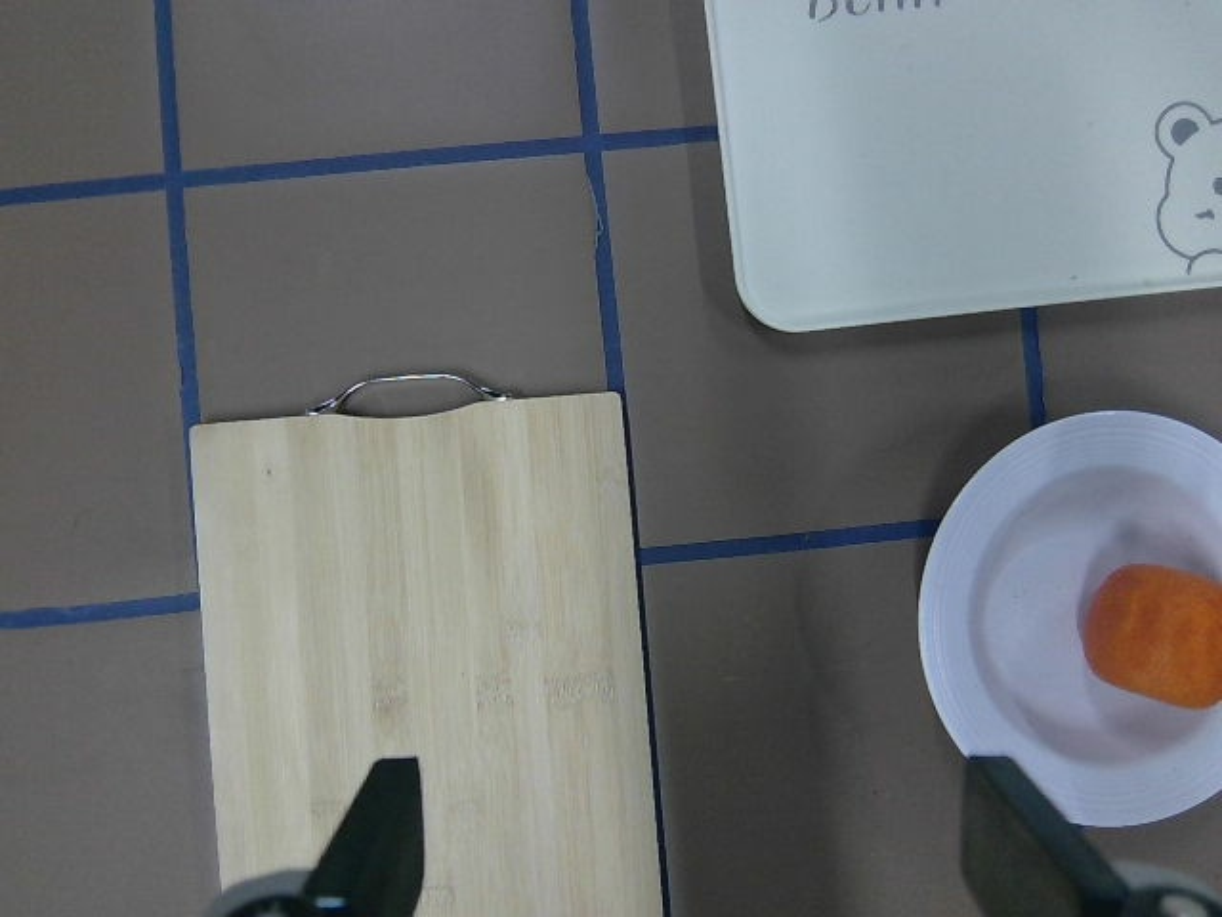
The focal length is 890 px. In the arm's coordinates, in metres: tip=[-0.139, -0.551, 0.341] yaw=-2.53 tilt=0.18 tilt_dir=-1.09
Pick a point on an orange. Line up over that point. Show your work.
Orange: at (1152, 635)
Where the gripper would land: (631, 603)
Gap right in the image ≈ 0.265 m
Gap up in the image ≈ -0.017 m
Image right, in the arm's axes = (cos(yaw), sin(yaw)) = (cos(-2.53), sin(-2.53)) = (-0.819, -0.574)
Image up, in the arm's axes = (-sin(yaw), cos(yaw)) = (0.574, -0.819)
Move = gap right × image right + gap up × image up = 0.265 × (-0.819, -0.574) + (-0.017) × (0.574, -0.819) = (-0.227, -0.138) m
New position = tip + move = (-0.139, -0.551) + (-0.227, -0.138) = (-0.366, -0.689) m
Length of the move = √((-0.227)² + (-0.138)²) = 0.266 m
Already lined up (within 0.02 m)? 0.266 ≥ 0.02, so no
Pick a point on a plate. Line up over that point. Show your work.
Plate: at (1093, 495)
Where the gripper would land: (631, 603)
Gap right in the image ≈ 0.257 m
Gap up in the image ≈ 0.055 m
Image right, in the arm's axes = (cos(yaw), sin(yaw)) = (cos(-2.53), sin(-2.53)) = (-0.819, -0.574)
Image up, in the arm's axes = (-sin(yaw), cos(yaw)) = (0.574, -0.819)
Move = gap right × image right + gap up × image up = 0.257 × (-0.819, -0.574) + 0.055 × (0.574, -0.819) = (-0.179, -0.193) m
New position = tip + move = (-0.139, -0.551) + (-0.179, -0.193) = (-0.318, -0.744) m
Length of the move = √((-0.179)² + (-0.193)²) = 0.263 m
Already lined up (within 0.02 m)? 0.263 ≥ 0.02, so no
